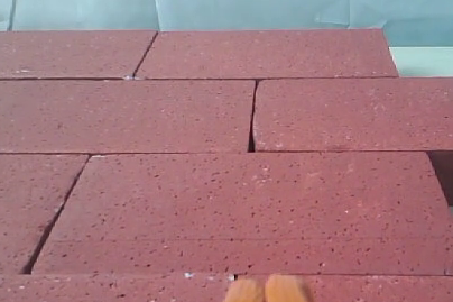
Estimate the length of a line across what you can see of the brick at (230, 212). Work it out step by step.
Real span ≈ 23.5 cm
Opposite edges: (63, 211), (450, 214)
Span in the image = √((450 − 63)² + (214 − 211)²) = 387 px
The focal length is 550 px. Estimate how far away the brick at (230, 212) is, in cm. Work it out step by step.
Distance = focal length × real span / span in the image = 550 × 23.5 / 387 = 33.4 cm
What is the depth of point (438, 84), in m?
0.47
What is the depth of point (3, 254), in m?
0.31
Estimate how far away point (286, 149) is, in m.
0.39
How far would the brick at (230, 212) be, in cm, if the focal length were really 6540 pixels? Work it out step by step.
Distance = focal length × real span / span in the image = 6540 × 23.5 / 387 = 397.1 cm
